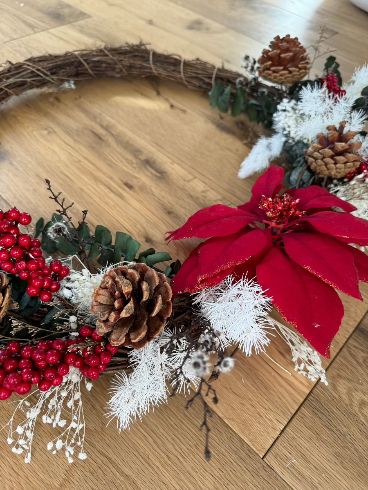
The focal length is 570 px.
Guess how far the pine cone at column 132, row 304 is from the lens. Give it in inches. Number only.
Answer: 14.9
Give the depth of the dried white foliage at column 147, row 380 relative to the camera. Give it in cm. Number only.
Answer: 40.5
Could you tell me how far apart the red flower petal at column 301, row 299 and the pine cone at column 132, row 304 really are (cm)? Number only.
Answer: 11.9
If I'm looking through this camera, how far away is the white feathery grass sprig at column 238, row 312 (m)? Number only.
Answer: 0.405
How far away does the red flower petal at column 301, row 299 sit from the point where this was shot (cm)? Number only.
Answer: 39.8
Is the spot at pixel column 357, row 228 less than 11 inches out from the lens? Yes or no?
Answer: No.
